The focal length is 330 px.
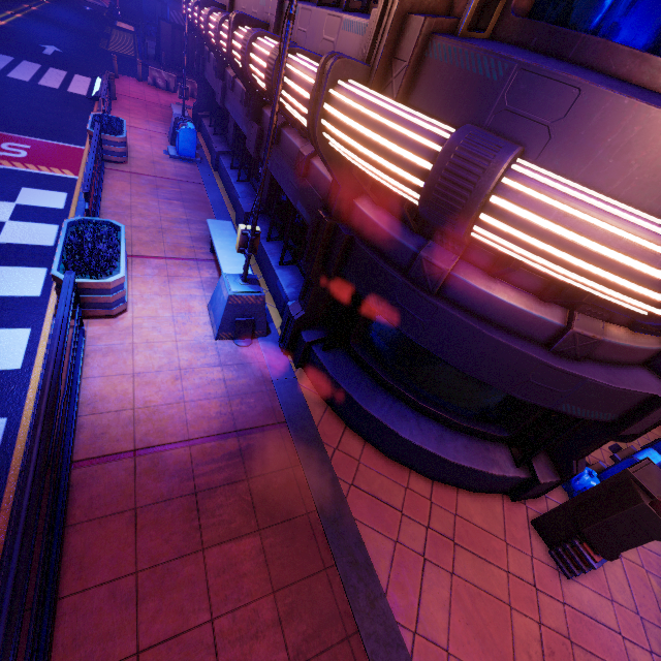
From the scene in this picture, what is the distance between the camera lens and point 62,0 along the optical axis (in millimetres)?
36594

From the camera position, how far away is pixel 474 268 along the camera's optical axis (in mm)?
4133

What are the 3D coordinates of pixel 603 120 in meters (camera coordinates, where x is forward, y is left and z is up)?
(2.75, -2.27, 1.75)

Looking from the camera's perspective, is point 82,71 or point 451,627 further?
point 82,71

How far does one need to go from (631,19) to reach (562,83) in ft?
3.20

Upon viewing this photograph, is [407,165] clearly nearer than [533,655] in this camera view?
Yes

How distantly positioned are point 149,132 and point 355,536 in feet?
55.0

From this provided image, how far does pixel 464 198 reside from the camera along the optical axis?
115 inches

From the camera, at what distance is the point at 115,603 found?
3463mm

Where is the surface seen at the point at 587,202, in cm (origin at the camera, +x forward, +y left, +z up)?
(266, -206, 103)

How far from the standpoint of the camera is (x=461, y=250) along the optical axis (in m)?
4.05

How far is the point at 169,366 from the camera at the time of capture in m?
5.82

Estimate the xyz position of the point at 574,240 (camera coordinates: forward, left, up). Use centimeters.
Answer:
(273, -202, 75)

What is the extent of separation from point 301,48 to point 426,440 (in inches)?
250

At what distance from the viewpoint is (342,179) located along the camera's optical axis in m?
4.74

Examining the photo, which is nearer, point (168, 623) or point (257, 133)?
point (168, 623)

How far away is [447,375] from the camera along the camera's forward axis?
17.6ft

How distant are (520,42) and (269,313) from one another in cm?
603

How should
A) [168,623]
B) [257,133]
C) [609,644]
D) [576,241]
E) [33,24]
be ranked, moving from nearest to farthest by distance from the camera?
1. [576,241]
2. [168,623]
3. [609,644]
4. [257,133]
5. [33,24]

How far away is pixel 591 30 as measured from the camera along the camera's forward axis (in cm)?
309

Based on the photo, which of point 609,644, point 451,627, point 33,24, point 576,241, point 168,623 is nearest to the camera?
point 576,241

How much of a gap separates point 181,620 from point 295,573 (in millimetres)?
1314

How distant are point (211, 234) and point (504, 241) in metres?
6.96
